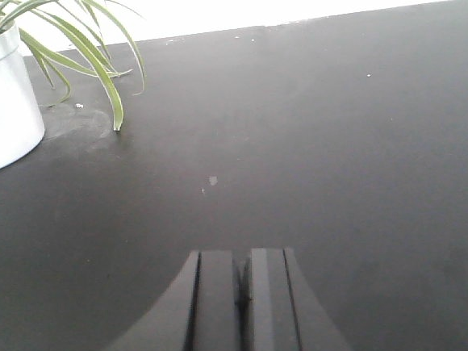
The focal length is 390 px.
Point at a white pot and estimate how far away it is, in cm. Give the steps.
Location: (18, 125)
Edge pixels: (18, 30), (18, 158)
Size in pixels = 158 - 30 = 128 px
True size ≈ 13.9 cm
Depth = focal length · true size / size in pixels = 390 · 13.9 / 128 = 42.4 cm
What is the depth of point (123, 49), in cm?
74.6
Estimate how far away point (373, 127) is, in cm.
41.3
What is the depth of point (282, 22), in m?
0.76
